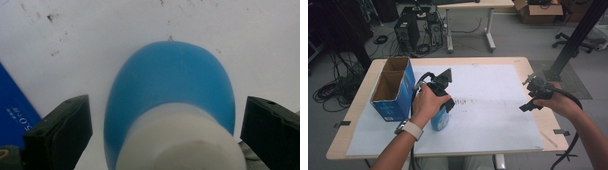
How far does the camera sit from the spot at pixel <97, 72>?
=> roughly 22.5 cm
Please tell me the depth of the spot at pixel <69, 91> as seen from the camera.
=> roughly 22.9 cm
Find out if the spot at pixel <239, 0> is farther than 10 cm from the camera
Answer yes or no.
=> yes
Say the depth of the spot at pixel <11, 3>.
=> roughly 21.1 cm
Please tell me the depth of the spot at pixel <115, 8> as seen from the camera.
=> roughly 21.3 cm
